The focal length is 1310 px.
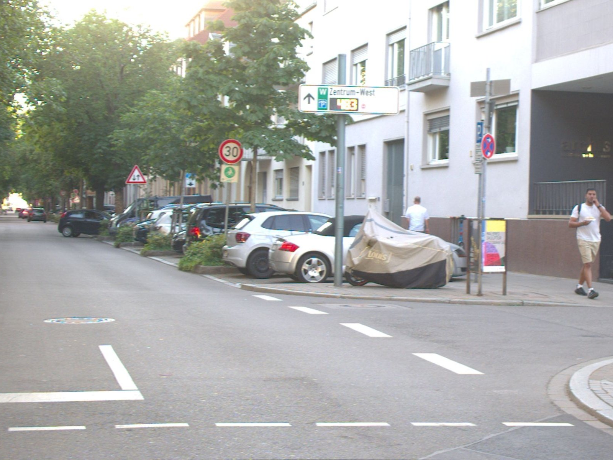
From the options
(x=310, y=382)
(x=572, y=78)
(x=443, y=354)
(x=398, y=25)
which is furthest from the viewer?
(x=398, y=25)

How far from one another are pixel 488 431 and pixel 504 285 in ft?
50.7

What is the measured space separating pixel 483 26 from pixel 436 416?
2376cm

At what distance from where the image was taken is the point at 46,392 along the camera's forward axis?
10.4m

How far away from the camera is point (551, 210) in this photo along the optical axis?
2833 cm

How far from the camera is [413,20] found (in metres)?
38.4

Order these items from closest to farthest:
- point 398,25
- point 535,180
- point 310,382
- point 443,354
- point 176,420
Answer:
point 176,420 → point 310,382 → point 443,354 → point 535,180 → point 398,25

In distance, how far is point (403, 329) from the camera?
51.6 feet

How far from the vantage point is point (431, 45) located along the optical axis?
36.4 meters

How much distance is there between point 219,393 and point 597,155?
19749 mm

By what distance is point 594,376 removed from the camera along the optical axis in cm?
1176

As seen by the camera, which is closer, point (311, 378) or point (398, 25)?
point (311, 378)

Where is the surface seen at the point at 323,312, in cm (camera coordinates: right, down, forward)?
(23, 112, 1792)

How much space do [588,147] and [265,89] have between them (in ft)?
24.2

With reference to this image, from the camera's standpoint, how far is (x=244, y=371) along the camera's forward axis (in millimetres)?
11620

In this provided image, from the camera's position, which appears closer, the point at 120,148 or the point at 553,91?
the point at 553,91

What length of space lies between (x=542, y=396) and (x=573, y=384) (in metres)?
0.77

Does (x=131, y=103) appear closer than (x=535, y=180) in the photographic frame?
No

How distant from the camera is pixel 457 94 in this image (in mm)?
34123

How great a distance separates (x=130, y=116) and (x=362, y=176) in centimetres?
2164

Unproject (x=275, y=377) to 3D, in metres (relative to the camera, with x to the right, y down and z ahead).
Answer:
(-0.27, 1.27, 11.37)

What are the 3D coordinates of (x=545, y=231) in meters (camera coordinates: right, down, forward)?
(5.12, 0.03, 28.11)

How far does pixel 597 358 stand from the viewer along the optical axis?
1329 centimetres
